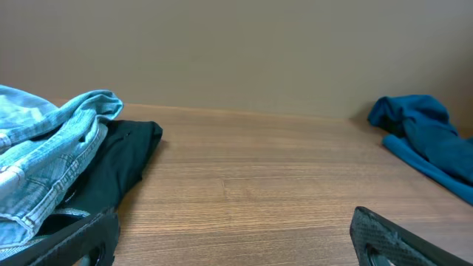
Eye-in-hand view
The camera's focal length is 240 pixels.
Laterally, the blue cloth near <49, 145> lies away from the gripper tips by 203 mm to the left.
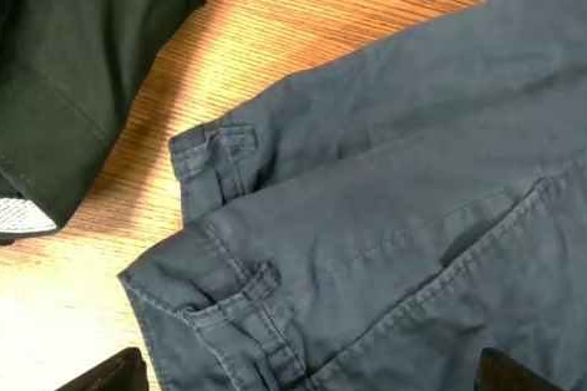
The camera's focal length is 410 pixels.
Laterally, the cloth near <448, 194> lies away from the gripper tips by 70 mm to the right.
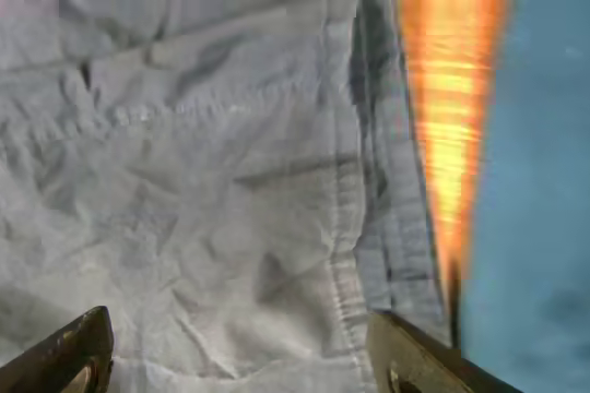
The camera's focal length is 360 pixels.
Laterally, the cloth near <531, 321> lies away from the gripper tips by 118 mm to the right.
